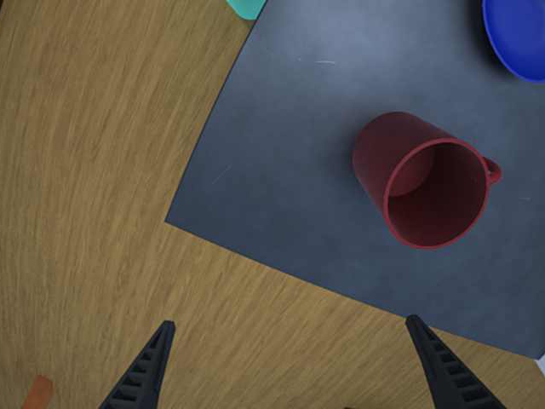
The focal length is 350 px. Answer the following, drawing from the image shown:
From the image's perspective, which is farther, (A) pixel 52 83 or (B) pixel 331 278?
(A) pixel 52 83

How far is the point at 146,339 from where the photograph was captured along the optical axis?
50.60 inches

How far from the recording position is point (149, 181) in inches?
39.38

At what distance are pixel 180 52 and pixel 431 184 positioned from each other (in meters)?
0.767

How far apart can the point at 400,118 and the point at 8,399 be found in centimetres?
275.1

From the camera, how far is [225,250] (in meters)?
1.103

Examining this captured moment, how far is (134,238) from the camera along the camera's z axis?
1.083m

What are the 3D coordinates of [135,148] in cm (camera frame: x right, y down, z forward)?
(-40.1, -16.3, 95.7)

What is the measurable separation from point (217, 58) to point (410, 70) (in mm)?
677

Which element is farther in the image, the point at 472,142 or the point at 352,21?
the point at 472,142

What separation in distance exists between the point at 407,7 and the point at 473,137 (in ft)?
0.498

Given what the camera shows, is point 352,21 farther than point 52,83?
No

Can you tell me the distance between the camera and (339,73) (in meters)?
0.298

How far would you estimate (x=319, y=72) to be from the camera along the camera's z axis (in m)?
0.298

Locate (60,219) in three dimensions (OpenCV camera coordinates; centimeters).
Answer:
(-73.5, 5.2, 105.3)

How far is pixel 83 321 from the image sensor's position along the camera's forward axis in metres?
1.255

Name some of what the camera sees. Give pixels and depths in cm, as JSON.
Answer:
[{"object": "mug", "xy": [425, 182], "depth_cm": 33.4}, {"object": "bowl", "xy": [532, 36], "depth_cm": 26.7}]

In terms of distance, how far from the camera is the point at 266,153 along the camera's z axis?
33.0 centimetres
